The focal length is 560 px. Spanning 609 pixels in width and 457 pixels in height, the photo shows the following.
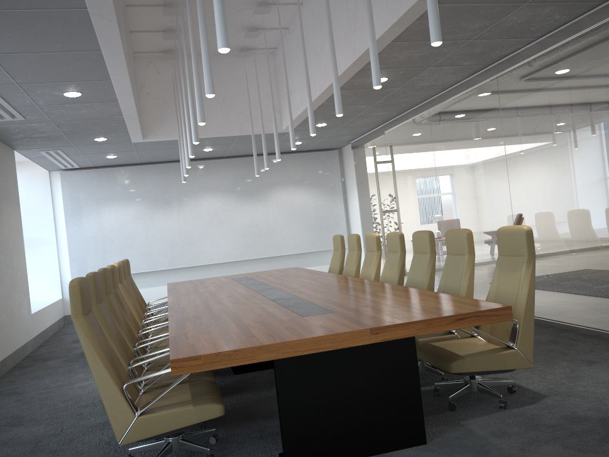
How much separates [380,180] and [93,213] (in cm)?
651

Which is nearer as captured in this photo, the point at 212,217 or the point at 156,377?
the point at 156,377

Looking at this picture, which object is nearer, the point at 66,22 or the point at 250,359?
the point at 250,359

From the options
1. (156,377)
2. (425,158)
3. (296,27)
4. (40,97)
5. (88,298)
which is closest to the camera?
(88,298)

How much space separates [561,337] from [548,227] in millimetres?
1346

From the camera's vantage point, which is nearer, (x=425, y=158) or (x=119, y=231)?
(x=425, y=158)

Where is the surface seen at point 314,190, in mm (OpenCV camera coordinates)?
(252, -960, 13949)

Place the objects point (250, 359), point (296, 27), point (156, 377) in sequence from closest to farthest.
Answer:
point (250, 359), point (156, 377), point (296, 27)

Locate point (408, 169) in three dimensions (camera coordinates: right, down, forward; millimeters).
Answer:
(1957, -1115, 10528)

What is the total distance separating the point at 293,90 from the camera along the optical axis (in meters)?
9.60

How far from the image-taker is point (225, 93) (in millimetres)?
10467

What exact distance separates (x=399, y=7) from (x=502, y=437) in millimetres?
3881

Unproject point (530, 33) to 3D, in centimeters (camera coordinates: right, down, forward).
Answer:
(256, -222, 634)

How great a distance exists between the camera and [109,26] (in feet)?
15.6

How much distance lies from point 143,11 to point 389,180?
5715mm

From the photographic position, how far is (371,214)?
1265 centimetres

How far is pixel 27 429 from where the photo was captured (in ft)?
17.0

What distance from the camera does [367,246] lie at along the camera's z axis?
7975mm

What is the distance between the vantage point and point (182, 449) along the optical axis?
4.04 metres

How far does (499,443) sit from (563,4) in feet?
13.9

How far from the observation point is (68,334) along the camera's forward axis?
36.0 feet

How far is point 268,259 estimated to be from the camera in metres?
13.8

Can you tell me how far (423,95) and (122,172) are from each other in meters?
7.27
